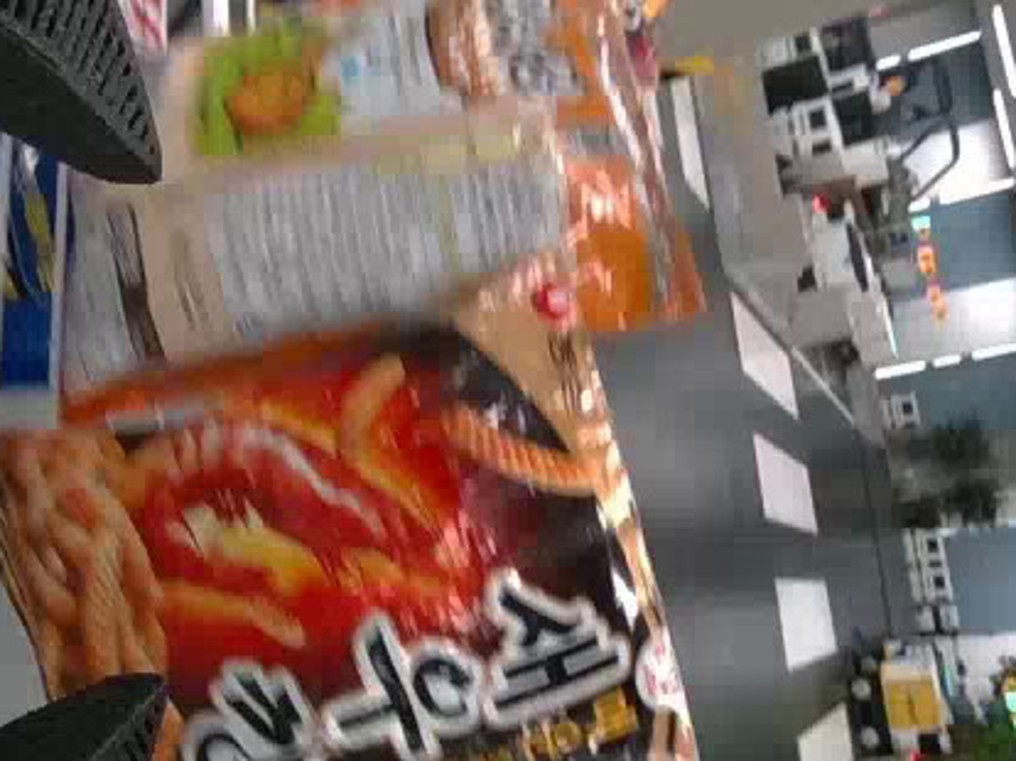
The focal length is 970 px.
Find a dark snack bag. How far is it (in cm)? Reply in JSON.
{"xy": [366, 538], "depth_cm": 28.0}
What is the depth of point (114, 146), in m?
0.15
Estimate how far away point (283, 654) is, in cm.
27.6
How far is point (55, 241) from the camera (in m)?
0.38
